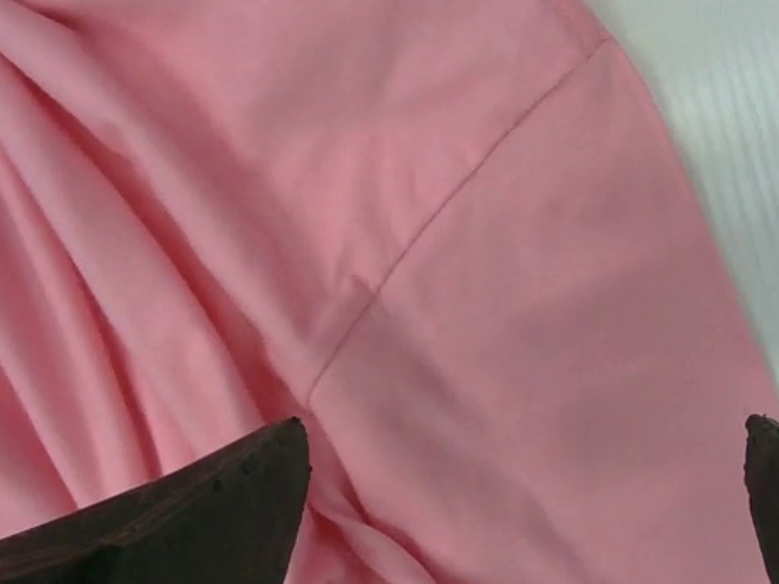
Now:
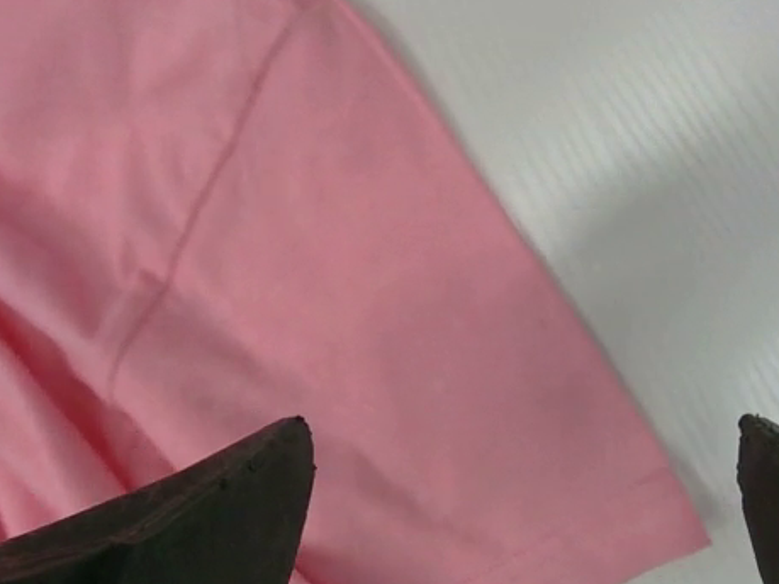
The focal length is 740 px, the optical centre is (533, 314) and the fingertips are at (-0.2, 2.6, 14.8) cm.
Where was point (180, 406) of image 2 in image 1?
[375, 423]
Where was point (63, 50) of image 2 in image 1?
[329, 48]
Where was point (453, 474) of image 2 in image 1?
[622, 538]
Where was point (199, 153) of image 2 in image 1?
[438, 174]
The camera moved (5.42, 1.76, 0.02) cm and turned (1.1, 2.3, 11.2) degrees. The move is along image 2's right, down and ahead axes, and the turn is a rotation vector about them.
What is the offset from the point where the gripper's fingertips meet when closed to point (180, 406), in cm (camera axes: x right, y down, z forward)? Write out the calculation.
Same point in image 1: (375, 423)
Lens distortion: small
Corrected for the turn = (375, 423) rotated by (-1.1, -2.3, -11.2) degrees = (369, 470)
Parallax in x = 369 − 180 = 189 px
Pixels from centre = 369 − 533 = -164 px
Depth = (focal length × move right − pixels from centre × move ahead) ÷ parallax = (740 × 5.42 − (-164) × 0.02) ÷ 189 = (4010.8 − (-3.28)) ÷ 189 = 4014.08 ÷ 189 = 21.2 cm
Right of the camera = (x − centre x) × depth ÷ focal length = (180 − 533) × 21.2 ÷ 740 = -10.1 cm
Down from the camera = (y − centre y) × depth ÷ focal length = (406 − 314) × 21.2 ÷ 740 = 2.6 cm
From the fingertips = (right, down, depth) − fingertips = (-10.1, 2.6, 21.2) − (-0.2, 2.6, 14.8) = (-9.9, 0.0, 6.4) cm
Is that point where the fingertips would close? no
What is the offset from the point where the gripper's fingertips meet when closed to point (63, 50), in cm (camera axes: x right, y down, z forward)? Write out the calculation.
Same point in image 1: (329, 48)
Lens distortion: small
Corrected for the turn = (329, 48) rotated by (-1.1, -2.3, -11.2) degrees = (251, 108)
Parallax in x = 251 − 63 = 188 px
Pixels from centre = 251 − 533 = -282 px
Depth = (focal length × move right − pixels from centre × move ahead) ÷ parallax = (740 × 5.42 − (-282) × 0.02) ÷ 188 = (4010.8 − (-5.64)) ÷ 188 = 4016.44 ÷ 188 = 21.4 cm
Right of the camera ≈ -13.8 cm
Down from the camera ≈ -7.8 cm
From the fingertips = (right, down, depth) − fingertips = (-13.8, -7.8, 21.4) − (-0.2, 2.6, 14.8) = (-13.6, -10.4, 6.6) cm
Is that point where the fingertips would close? no
